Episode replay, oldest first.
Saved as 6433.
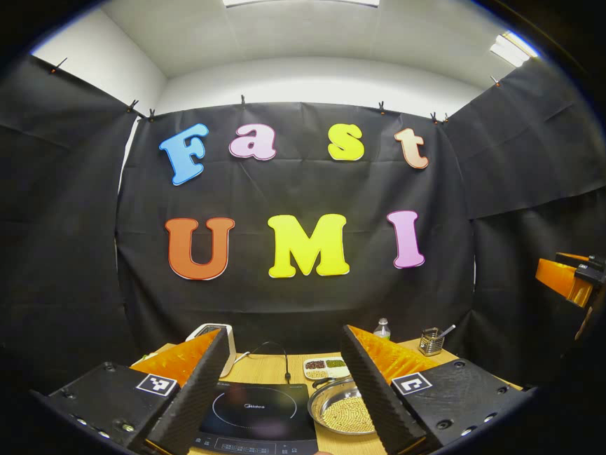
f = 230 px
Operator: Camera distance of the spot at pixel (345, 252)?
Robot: Roughly 94.6 cm
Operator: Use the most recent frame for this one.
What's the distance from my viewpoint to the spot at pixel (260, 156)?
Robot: Roughly 100.3 cm
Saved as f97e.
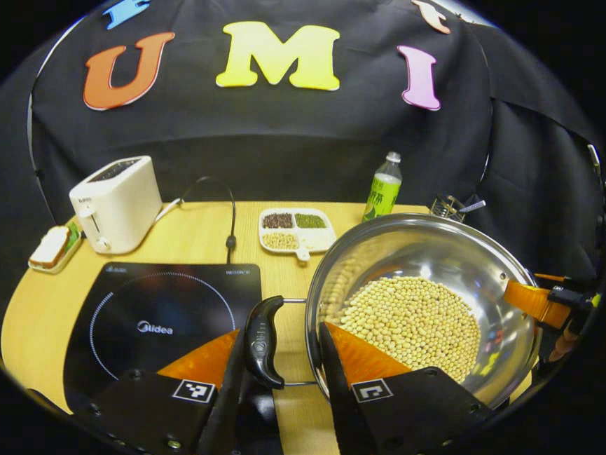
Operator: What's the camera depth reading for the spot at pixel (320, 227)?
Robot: Roughly 46.0 cm
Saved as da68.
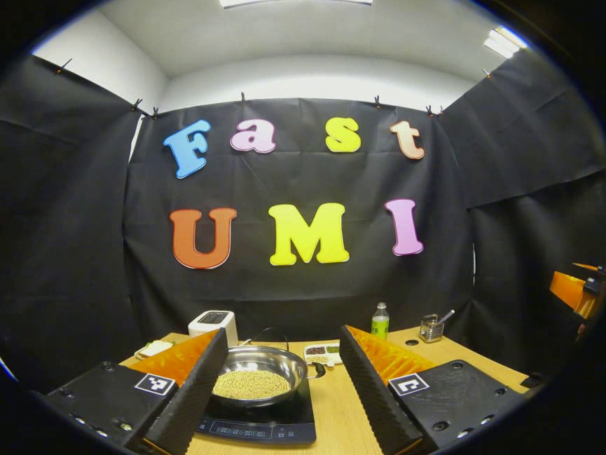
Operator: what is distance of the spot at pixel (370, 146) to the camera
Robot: Roughly 106.6 cm
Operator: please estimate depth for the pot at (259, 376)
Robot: Roughly 43.4 cm
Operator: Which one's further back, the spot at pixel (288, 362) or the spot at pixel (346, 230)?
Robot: The spot at pixel (346, 230)
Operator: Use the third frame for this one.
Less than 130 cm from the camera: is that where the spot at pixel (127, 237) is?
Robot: Yes
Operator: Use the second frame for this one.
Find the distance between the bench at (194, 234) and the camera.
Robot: Roughly 41.7 cm
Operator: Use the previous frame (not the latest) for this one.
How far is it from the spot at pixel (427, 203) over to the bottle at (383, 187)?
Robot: Roughly 43.0 cm
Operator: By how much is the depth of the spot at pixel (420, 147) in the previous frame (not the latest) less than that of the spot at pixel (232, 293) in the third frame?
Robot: 27.4 cm
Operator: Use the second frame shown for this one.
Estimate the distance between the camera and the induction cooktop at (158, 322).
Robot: Roughly 19.4 cm
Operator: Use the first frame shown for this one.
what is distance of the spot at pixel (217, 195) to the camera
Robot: Roughly 93.5 cm
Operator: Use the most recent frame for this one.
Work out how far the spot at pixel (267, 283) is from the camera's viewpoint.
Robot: Roughly 91.3 cm
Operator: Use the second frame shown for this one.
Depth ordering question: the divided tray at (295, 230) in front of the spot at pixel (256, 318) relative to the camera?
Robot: No
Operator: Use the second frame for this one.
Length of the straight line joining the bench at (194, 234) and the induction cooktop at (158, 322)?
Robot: Roughly 25.5 cm
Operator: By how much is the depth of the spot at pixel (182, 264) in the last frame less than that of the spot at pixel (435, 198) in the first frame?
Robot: 13.8 cm
